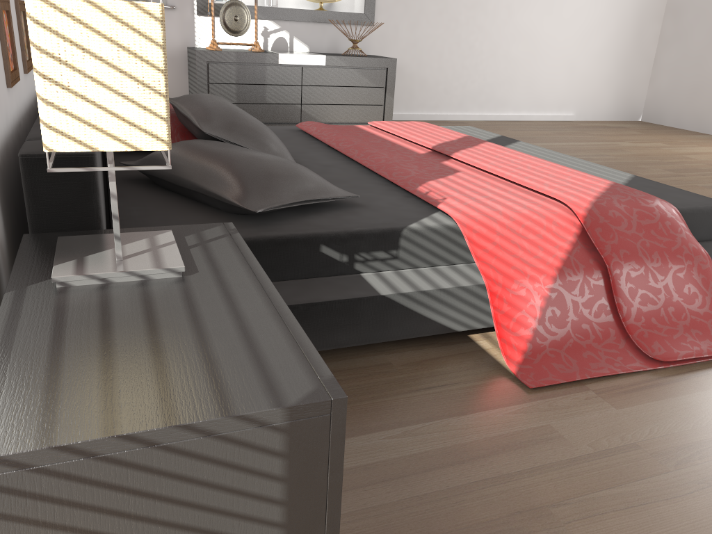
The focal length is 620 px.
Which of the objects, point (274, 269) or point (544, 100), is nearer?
point (274, 269)

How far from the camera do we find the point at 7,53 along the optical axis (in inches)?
56.9

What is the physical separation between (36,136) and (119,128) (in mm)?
546

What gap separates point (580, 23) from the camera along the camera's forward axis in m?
6.51

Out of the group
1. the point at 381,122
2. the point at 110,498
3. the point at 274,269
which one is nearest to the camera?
the point at 110,498

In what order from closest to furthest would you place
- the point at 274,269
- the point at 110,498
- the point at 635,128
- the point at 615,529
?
1. the point at 110,498
2. the point at 615,529
3. the point at 274,269
4. the point at 635,128

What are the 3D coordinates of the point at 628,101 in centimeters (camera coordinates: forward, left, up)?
(712, -315, 191)

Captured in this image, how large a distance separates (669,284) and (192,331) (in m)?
1.55

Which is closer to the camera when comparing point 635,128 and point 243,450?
point 243,450

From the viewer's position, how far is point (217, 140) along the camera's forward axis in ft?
6.88

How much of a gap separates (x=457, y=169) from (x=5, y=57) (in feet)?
5.10

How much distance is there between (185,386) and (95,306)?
0.89 feet

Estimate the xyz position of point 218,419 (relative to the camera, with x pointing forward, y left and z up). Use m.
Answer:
(0.67, 0.15, -0.17)

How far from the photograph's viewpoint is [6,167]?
1.35 meters

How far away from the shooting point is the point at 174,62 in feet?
17.1

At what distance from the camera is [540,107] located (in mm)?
6701

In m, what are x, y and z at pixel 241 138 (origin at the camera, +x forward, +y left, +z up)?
(2.14, 0.40, 0.45)

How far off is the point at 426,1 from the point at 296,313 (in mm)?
5102

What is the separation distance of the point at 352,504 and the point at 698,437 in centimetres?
83

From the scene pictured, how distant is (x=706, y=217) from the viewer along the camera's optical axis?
2174mm

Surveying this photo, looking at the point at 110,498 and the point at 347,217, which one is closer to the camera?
the point at 110,498

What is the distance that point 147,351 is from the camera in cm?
79

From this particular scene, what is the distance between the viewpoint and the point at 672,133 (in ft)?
20.8
